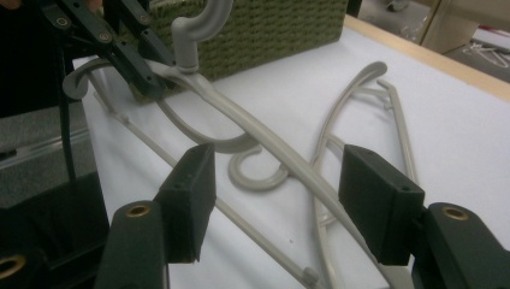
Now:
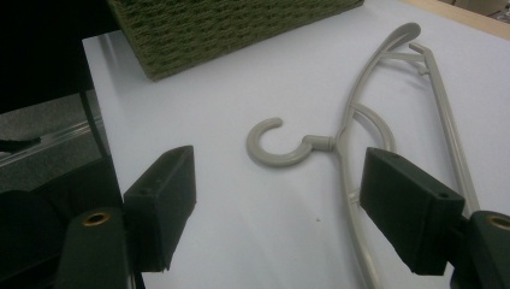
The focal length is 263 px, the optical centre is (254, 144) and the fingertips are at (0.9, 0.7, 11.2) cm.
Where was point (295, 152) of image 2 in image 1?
[273, 177]
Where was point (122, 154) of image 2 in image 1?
[109, 172]
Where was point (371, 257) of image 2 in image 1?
[334, 270]
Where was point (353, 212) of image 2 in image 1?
[321, 234]
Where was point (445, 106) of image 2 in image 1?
[405, 137]
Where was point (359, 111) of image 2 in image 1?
[331, 140]
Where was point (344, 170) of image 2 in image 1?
[315, 196]
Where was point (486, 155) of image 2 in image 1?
[439, 183]
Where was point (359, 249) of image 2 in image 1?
[325, 267]
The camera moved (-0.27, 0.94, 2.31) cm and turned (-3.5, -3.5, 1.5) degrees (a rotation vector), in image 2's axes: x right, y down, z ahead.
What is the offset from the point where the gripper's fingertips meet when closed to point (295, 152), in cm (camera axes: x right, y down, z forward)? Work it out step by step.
Match in image 1: (273, 177)
Lens distortion: small
Corrected for the turn = (273, 177) rotated by (3.5, 3.5, -1.5) degrees = (290, 160)
Parallax in y = 160 - 152 = 8 px, too small to triangulate
Depth by eye ~ 24.2 cm
Right of the camera = (x - centre x) * depth / focal length = (295 - 254) * 24.2 / 263 = 3.8 cm
Down from the camera = (y - centre y) * depth / focal length = (152 - 144) * 24.2 / 263 = 0.7 cm
Offset = (right, down, depth) - fingertips = (3.8, 0.7, 24.2) - (0.9, 0.7, 11.2) = (2.9, 0.0, 13.0) cm
Between the fingers? no
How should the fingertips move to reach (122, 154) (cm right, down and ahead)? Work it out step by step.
Match in image 1: (109, 172)
Lens distortion: small
Corrected for the turn = (109, 172) rotated by (3.5, 3.5, -1.5) degrees = (130, 159)
Parallax in x = 130 - 122 = 8 px, too small to triangulate
Depth by eye ~ 26.5 cm
Right of the camera ~ -13.5 cm
Down from the camera ~ 1.1 cm
Offset = (right, down, depth) - fingertips = (-13.5, 1.1, 26.5) - (0.9, 0.7, 11.2) = (-14.4, 0.4, 15.3) cm
Between the fingers? no
